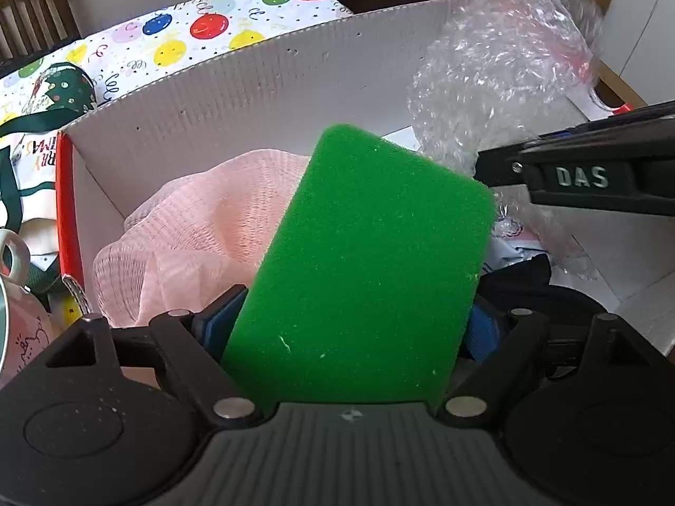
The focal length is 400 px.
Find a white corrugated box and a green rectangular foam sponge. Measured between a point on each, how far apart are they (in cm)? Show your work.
White corrugated box: pixel (249, 94), depth: about 20.7 cm
Green rectangular foam sponge: pixel (371, 262), depth: about 11.2 cm
Offset across the image: about 9.7 cm
Depth offset = 20.7 - 11.2 = 9.5 cm
Distance = sqrt(offset across the image^2 + depth offset^2) = sqrt(9.7^2 + 9.5^2) = 13.6 cm
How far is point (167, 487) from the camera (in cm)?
3.9
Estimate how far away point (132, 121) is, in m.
0.178
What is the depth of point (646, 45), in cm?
120.2
